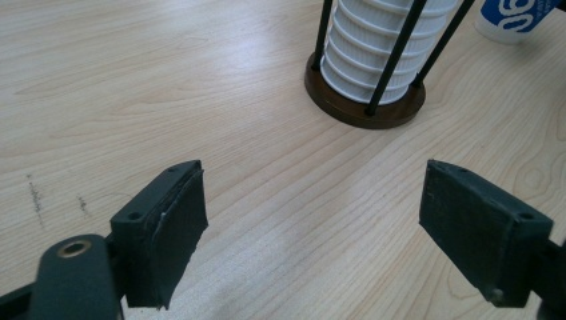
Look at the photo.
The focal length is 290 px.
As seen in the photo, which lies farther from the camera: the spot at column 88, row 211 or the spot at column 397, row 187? My answer is the spot at column 397, row 187.
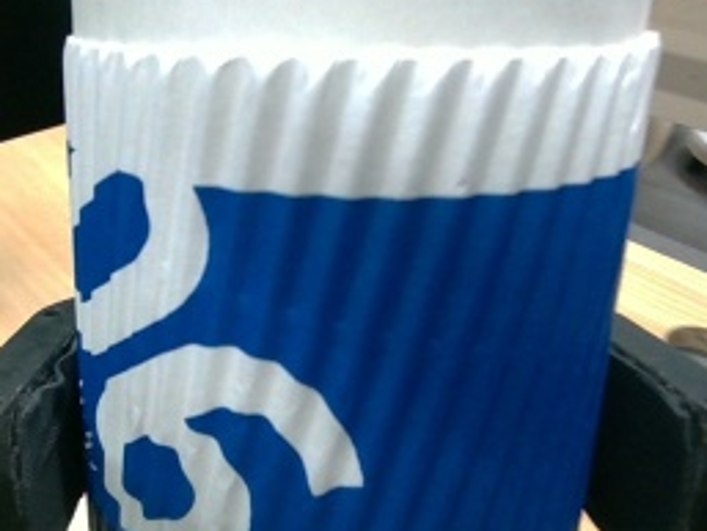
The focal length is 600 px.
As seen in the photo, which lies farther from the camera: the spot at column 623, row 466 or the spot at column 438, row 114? My answer is the spot at column 623, row 466.
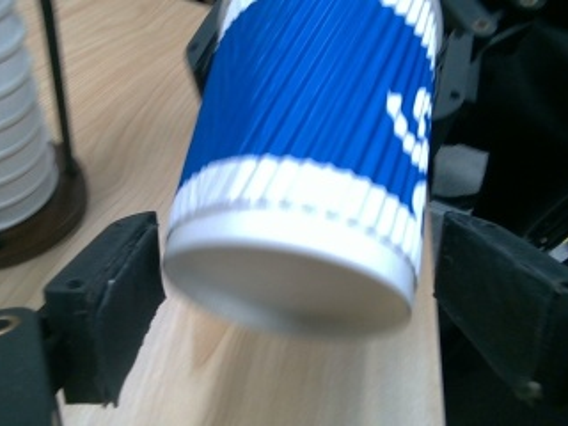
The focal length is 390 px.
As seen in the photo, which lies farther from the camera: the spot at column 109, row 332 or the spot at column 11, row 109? My answer is the spot at column 11, row 109.
